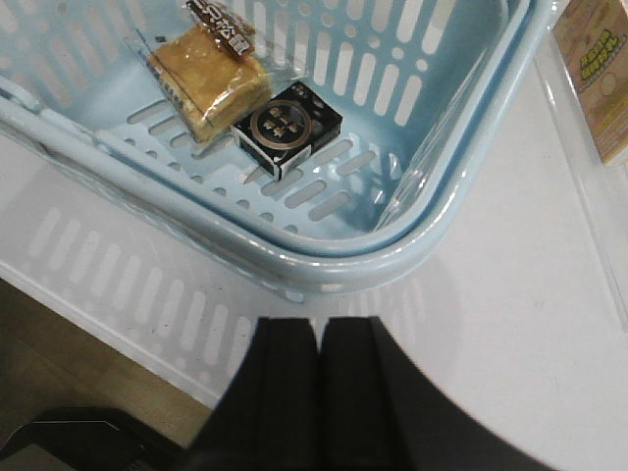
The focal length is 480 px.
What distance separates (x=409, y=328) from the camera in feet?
1.18

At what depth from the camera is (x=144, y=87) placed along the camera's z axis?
425 mm

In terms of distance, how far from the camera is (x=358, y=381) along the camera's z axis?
8.9 centimetres

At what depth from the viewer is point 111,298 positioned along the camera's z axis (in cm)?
35.7

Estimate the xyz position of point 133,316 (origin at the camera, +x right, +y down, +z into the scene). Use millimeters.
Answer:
(-129, 67, 353)

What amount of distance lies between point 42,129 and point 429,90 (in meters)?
0.25

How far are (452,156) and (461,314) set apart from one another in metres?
0.20

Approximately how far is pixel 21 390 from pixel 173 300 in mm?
900

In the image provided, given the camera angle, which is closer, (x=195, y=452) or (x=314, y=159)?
(x=195, y=452)

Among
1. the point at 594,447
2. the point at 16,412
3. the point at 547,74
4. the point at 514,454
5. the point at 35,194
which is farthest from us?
the point at 16,412

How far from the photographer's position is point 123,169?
191 millimetres

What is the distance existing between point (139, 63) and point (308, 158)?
177 millimetres

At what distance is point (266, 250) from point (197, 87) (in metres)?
0.23

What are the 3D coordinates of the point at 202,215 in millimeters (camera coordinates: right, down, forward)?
(-41, -3, 183)

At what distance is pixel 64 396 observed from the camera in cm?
103.5

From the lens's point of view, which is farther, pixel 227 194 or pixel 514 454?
pixel 227 194

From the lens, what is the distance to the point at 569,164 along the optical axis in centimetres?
42.5

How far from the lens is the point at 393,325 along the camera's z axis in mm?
361

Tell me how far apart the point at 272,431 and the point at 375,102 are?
0.35 meters

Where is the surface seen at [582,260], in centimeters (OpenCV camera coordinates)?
(21.7, 2.9, 38.9)

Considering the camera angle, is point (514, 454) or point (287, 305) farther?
point (287, 305)

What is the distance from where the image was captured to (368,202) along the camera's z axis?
1.291ft

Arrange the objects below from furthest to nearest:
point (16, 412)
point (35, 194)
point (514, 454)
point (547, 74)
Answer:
point (16, 412)
point (547, 74)
point (35, 194)
point (514, 454)
